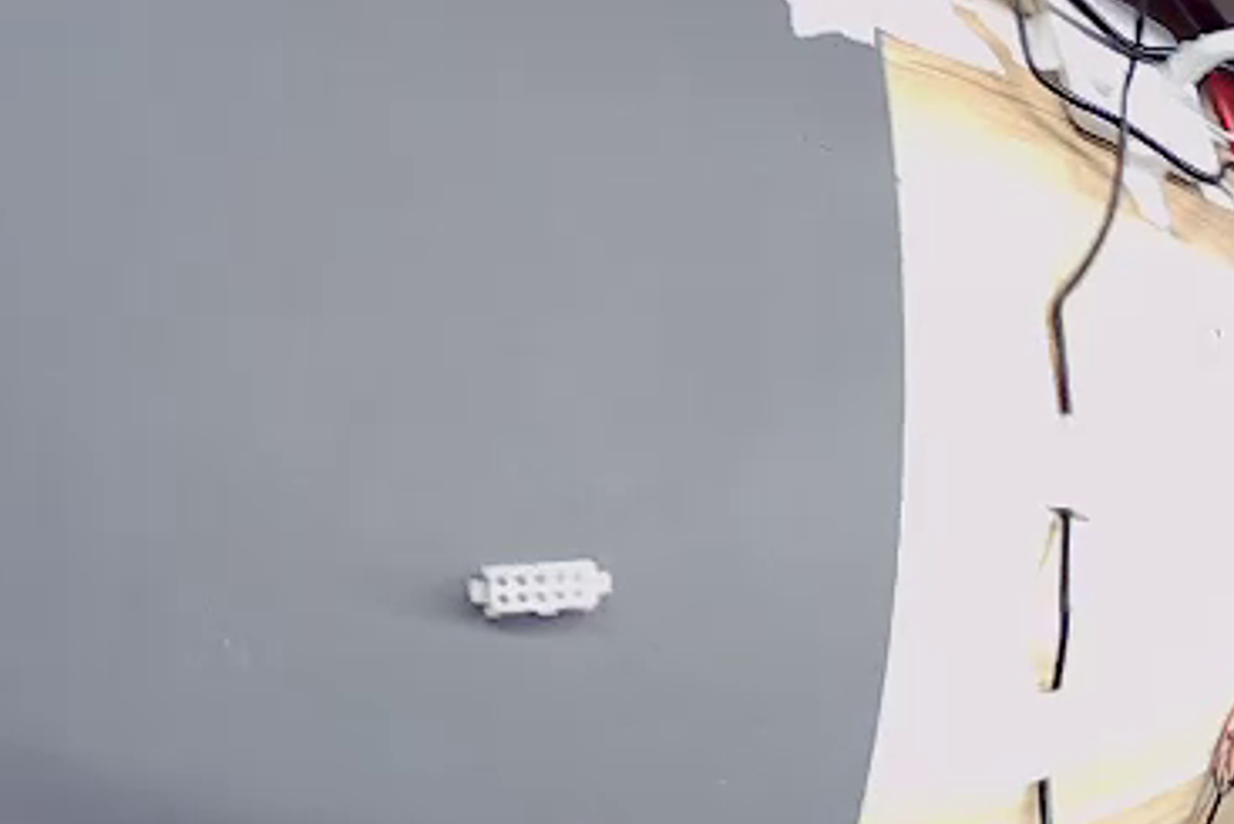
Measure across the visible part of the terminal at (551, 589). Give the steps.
Real span ≈ 3.1 cm
Edge pixels: (469, 595), (610, 586)
Span in the image = sqrt((610 - 469)^2 + (595 - 586)^2) = 141 px
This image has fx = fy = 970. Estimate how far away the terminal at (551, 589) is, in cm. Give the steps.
Distance from the camera = focal length * real span / span in the image = 970 * 3.1 / 141 = 21.3 cm
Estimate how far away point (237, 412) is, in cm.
23.0
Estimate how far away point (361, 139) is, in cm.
25.6
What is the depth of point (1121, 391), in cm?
25.4
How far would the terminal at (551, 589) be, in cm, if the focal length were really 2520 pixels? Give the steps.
Distance from the camera = focal length * real span / span in the image = 2520 * 3.1 / 141 = 55.4 cm
